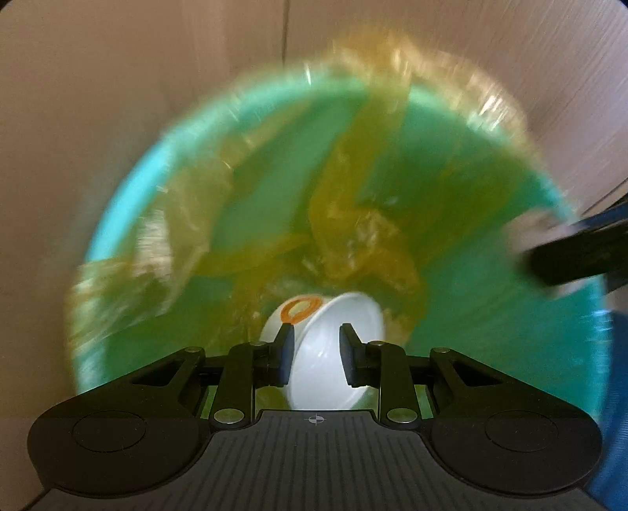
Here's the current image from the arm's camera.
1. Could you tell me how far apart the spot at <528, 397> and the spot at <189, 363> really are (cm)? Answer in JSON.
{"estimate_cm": 9.7}
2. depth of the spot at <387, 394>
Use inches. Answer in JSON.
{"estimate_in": 2.7}
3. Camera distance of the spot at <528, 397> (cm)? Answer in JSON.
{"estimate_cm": 5.5}
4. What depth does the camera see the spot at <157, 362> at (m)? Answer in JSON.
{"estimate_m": 0.078}
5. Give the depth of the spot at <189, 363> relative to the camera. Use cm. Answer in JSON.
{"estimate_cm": 7.9}
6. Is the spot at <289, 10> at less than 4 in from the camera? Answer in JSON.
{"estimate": false}
